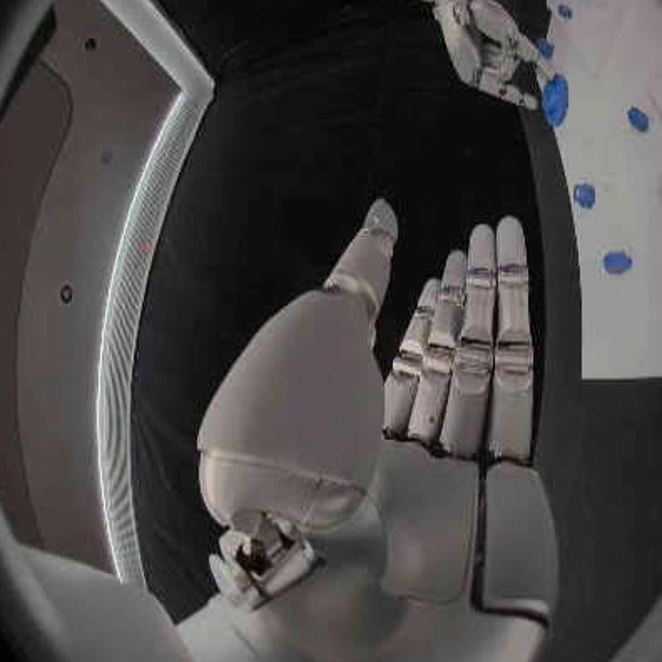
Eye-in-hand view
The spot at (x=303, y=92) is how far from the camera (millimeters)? 958
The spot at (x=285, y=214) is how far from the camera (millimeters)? 793
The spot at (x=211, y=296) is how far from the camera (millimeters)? 835
